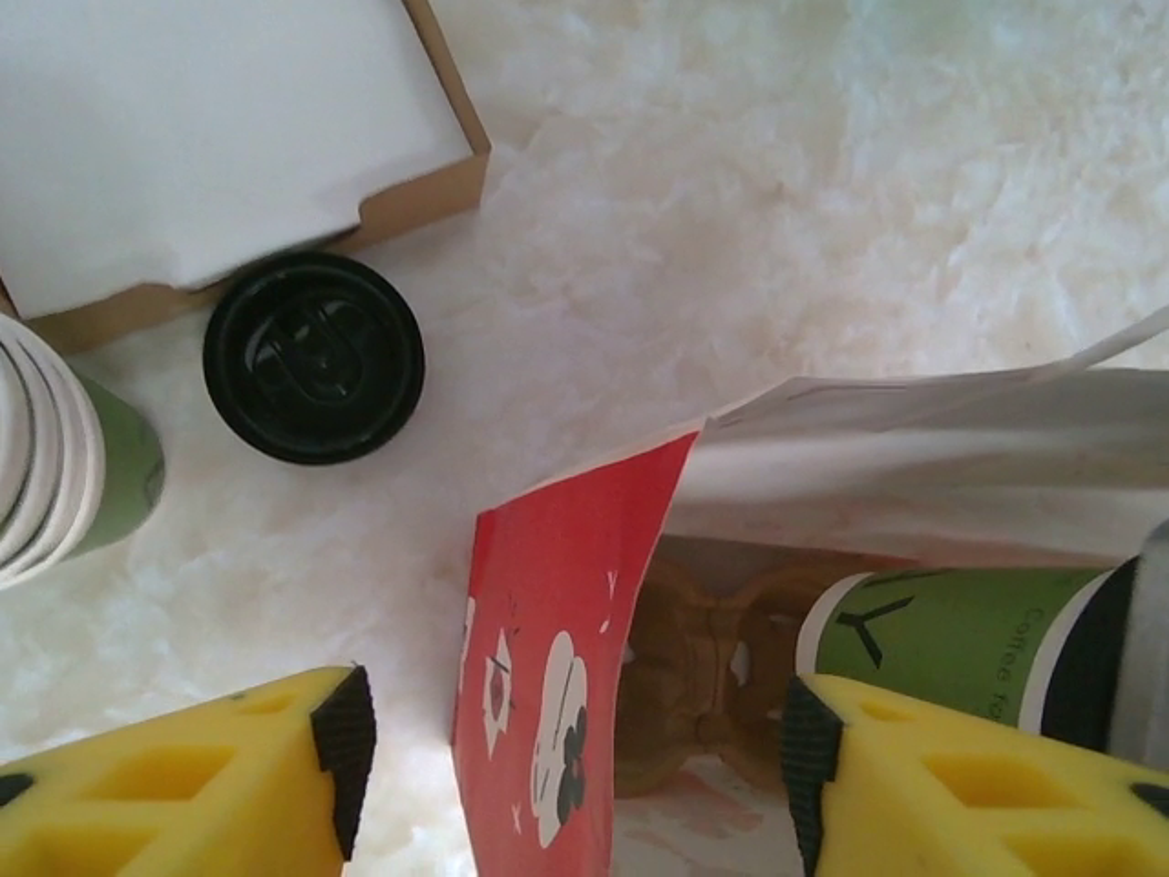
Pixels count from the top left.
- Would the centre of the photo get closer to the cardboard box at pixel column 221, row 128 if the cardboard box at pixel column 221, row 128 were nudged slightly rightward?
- yes
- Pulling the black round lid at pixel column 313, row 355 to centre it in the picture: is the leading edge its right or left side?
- right
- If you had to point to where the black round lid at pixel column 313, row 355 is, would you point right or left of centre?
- left
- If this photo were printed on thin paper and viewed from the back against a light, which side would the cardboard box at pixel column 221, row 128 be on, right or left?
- right
